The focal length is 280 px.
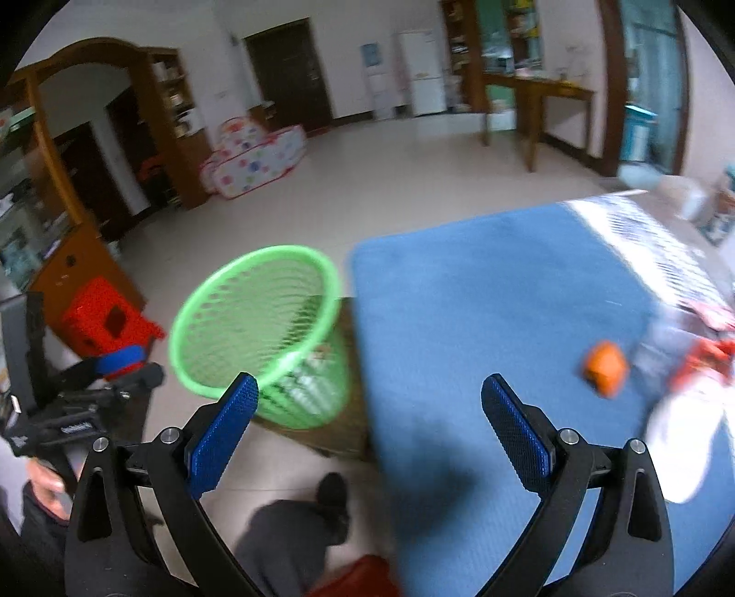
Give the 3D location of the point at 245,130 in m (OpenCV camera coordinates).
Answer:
(-1.600, -2.153, 2.982)

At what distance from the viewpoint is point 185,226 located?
2429 millimetres

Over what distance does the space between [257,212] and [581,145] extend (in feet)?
9.785

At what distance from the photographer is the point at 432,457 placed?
170mm

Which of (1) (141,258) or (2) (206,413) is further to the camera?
(1) (141,258)

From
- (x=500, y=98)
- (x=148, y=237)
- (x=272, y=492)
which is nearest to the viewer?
(x=272, y=492)

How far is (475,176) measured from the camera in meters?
1.890

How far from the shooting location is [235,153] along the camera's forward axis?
3.114 m

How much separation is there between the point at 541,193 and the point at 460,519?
204.0 centimetres

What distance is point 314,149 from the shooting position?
3148 mm

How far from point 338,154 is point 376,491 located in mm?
2960

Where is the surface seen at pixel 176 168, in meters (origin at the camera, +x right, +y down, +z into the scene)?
(-2.168, -1.439, 2.407)

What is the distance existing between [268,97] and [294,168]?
6.464 feet

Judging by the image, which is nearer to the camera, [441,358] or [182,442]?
[182,442]

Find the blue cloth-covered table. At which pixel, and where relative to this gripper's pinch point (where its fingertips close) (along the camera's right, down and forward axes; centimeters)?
(483, 293), offset (10.8, -3.9, 12.9)

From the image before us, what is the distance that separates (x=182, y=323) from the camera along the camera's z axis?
377 millimetres

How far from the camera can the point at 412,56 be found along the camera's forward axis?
290.3 cm

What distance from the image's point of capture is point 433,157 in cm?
225.8
